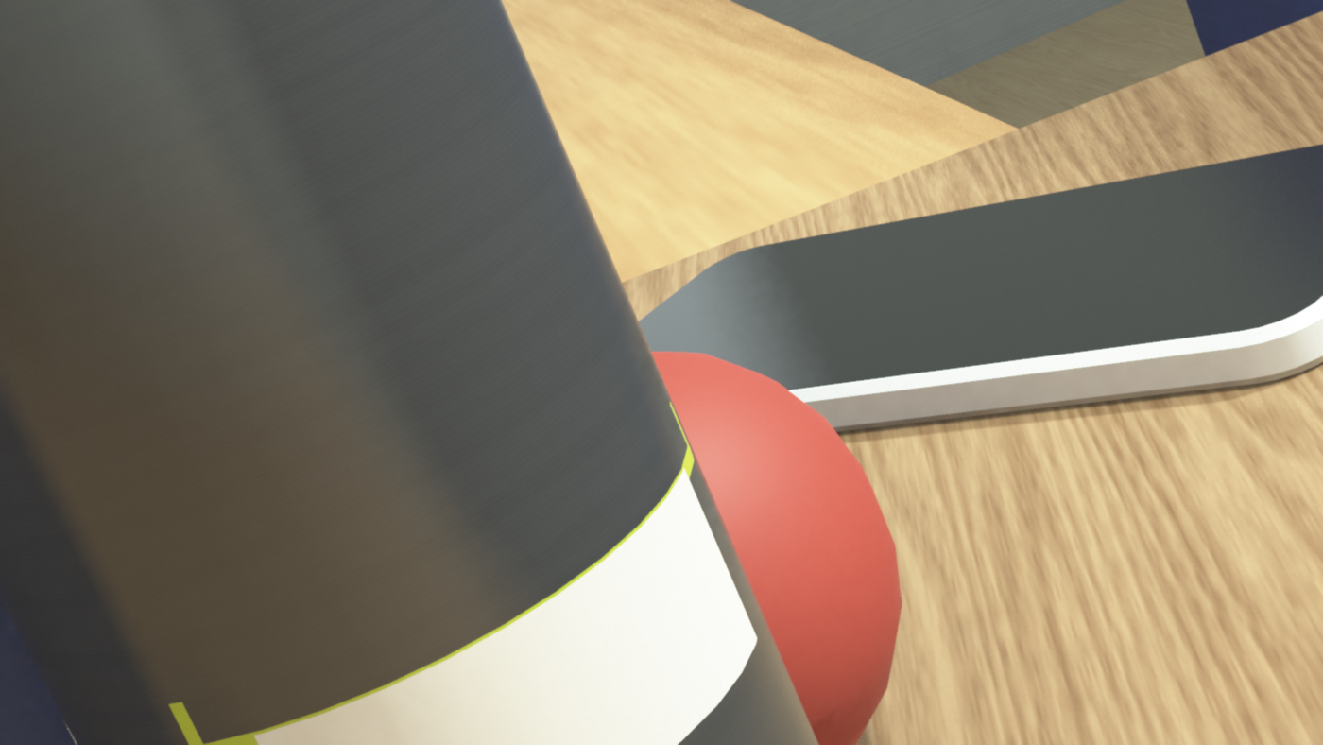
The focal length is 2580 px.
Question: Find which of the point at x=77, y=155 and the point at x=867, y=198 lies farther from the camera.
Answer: The point at x=867, y=198.

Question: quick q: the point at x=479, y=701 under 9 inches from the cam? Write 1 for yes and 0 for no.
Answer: 1

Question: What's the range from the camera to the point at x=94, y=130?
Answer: 6.5 inches.

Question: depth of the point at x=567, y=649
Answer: 7.2 inches.

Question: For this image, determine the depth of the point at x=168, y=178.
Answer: 6.6 inches.

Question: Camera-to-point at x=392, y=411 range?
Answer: 6.9 inches.

